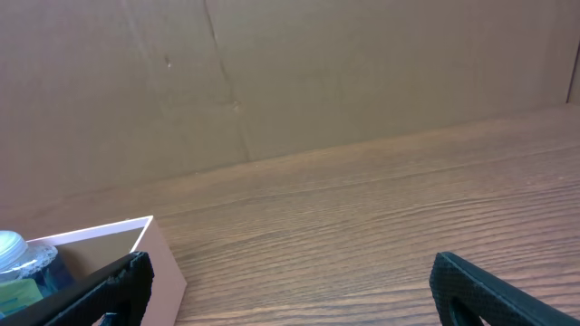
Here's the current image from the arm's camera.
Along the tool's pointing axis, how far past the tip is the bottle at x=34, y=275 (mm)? 135 mm
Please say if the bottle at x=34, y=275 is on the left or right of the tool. left
